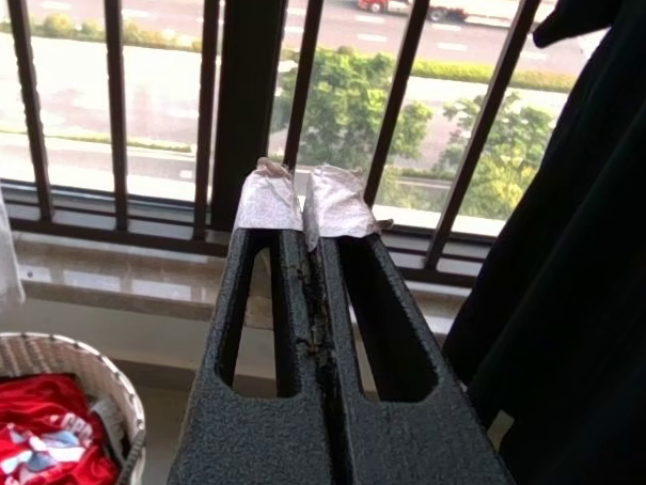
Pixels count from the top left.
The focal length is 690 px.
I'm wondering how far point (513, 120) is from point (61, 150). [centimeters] Straight line: 71.9 cm.
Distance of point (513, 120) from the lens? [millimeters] Approximately 969 mm.
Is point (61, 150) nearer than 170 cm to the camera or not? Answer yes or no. yes
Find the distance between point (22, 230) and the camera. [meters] 1.146 m from the camera.
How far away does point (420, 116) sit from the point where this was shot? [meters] 0.973 m.
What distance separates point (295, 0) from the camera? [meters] It's roughly 0.853 m from the lens.
